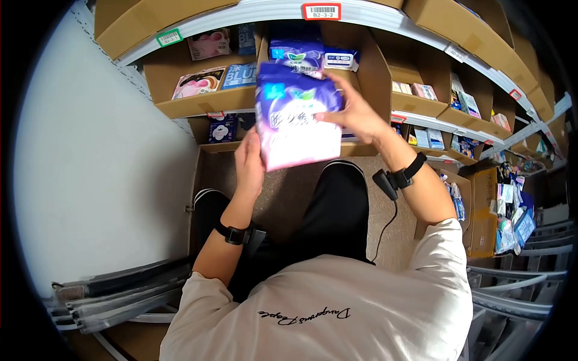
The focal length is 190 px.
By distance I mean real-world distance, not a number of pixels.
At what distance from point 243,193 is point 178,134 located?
639 mm

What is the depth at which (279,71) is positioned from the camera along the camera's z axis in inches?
11.67

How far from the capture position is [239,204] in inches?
13.56

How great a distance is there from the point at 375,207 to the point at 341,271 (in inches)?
28.92

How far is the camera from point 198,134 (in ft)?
2.566

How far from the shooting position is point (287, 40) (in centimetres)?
42.1

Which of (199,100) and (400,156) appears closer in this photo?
(400,156)

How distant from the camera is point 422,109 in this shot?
1.673ft

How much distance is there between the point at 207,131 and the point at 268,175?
0.413 meters

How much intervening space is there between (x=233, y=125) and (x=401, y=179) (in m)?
0.803

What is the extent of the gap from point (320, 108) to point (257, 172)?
16.4cm

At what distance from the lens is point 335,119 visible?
1.034 feet

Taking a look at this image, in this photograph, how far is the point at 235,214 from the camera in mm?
350

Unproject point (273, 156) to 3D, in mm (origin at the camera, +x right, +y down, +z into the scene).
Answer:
(-47, -40, 338)

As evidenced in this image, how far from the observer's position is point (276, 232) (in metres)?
0.893

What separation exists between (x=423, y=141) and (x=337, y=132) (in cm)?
81.1

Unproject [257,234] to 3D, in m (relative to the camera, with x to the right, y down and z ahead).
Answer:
(-0.086, 0.119, 0.372)

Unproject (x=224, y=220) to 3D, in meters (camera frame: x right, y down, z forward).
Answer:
(-0.150, 0.085, 0.349)

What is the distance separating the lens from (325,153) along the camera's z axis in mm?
363
